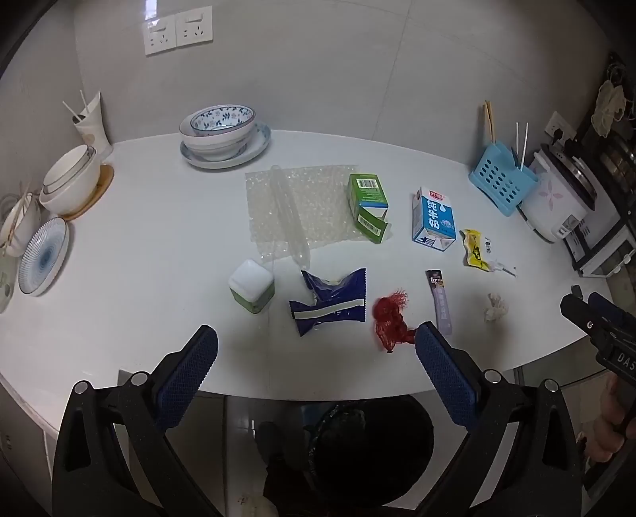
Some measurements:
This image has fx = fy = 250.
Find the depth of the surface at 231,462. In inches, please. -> 27.0 inches
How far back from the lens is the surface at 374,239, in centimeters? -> 36.5 centimeters
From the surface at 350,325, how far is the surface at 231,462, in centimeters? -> 89.6 centimeters
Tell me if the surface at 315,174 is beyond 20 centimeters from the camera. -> yes
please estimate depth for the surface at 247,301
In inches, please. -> 9.5 inches
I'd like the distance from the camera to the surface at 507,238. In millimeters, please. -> 442 millimeters
